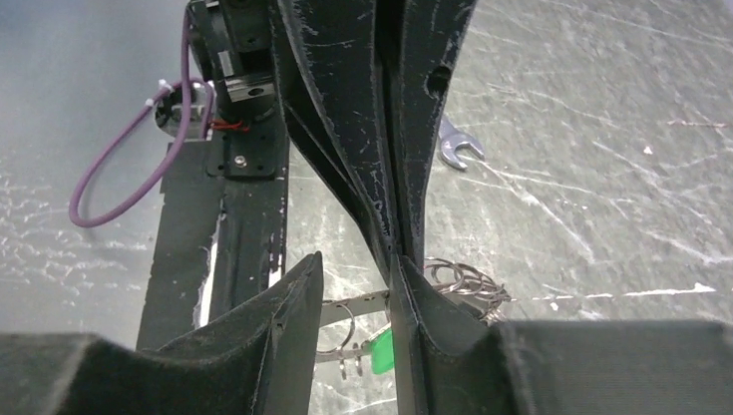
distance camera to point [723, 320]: 41.3 cm
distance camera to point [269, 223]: 43.1 cm
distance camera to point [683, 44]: 63.9 cm
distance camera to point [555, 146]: 51.4 cm
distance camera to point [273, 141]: 47.4 cm
